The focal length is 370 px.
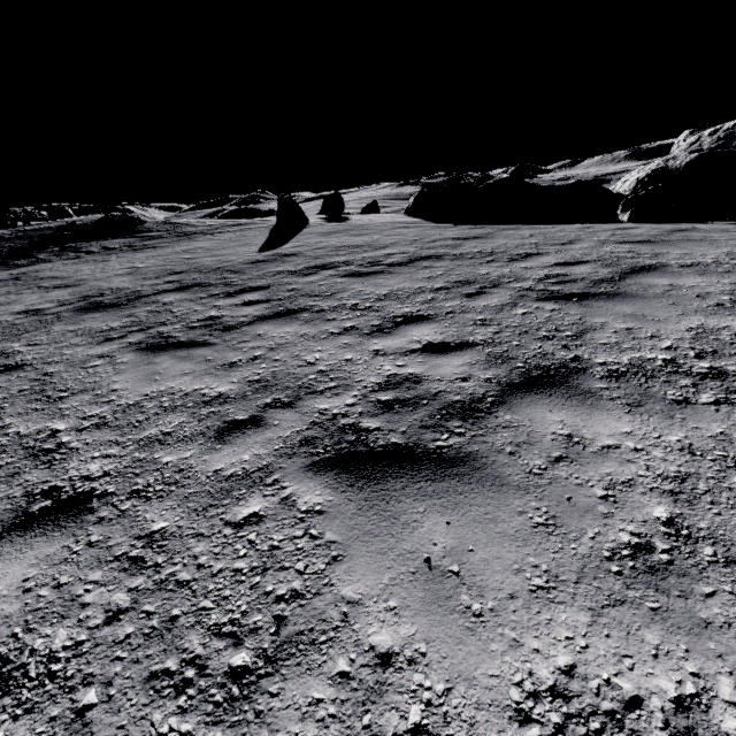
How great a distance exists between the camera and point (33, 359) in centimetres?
552

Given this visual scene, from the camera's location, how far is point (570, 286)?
5.54 meters

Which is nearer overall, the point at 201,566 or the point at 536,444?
the point at 201,566

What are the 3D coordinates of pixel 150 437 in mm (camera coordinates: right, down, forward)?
(-1936, 618, 3270)

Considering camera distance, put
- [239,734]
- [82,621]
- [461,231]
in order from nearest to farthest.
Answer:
[239,734] → [82,621] → [461,231]

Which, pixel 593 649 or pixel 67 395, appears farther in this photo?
pixel 67 395

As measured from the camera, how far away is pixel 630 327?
4.10 m

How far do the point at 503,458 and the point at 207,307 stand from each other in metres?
6.16

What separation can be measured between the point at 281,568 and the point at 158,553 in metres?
0.79

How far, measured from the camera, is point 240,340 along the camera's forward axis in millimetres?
5148

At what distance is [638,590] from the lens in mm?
1663

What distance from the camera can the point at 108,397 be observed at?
13.4 ft

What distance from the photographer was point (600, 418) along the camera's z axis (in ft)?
9.11

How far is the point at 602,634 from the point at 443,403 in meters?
1.88

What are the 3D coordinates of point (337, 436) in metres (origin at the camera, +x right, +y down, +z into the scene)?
(-0.24, 0.55, 2.96)

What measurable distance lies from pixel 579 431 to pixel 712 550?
987 millimetres

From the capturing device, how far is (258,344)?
4.95 m

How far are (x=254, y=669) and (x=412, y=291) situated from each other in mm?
5543

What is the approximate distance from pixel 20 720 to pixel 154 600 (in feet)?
1.85

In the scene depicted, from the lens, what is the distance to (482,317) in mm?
4848

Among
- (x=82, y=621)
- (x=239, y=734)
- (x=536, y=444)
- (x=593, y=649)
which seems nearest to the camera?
(x=239, y=734)

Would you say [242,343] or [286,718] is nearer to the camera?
[286,718]

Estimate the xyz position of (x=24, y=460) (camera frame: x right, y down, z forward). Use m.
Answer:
(-2.97, 0.80, 3.19)
